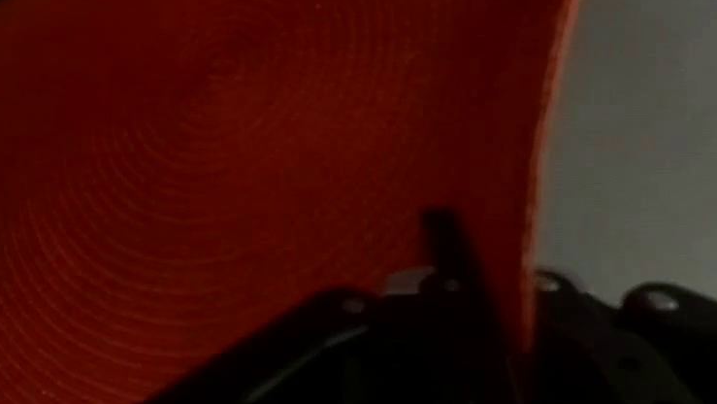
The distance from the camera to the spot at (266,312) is 18.7 centimeters.
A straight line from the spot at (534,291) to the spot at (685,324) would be 2.4 centimeters long.
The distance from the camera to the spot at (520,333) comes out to 12.0 centimeters.
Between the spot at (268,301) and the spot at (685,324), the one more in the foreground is the spot at (685,324).
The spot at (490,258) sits 14.0 centimeters from the camera.
